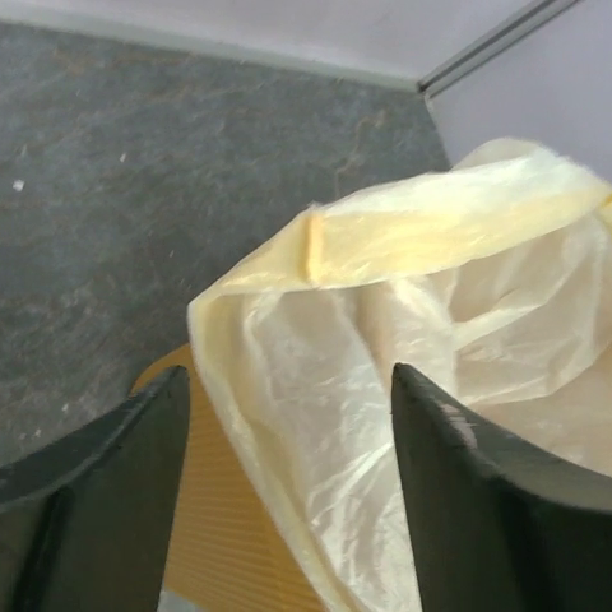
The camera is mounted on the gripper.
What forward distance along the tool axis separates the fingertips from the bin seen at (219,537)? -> 0.7 inches.
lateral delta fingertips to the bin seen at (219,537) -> Left 1.6 inches.
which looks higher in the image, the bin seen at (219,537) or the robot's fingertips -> The robot's fingertips.
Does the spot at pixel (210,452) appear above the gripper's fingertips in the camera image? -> No.
